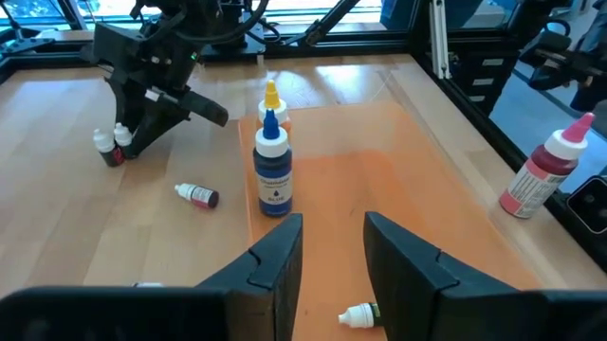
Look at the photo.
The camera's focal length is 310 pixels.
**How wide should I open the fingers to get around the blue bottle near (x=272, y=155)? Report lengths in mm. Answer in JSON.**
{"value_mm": 33}

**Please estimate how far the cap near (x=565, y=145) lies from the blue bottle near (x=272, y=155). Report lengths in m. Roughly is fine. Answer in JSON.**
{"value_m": 0.26}

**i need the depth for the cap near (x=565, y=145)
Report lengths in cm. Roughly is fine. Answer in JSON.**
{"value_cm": 27}

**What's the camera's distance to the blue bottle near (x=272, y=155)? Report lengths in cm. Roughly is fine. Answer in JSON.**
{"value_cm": 26}

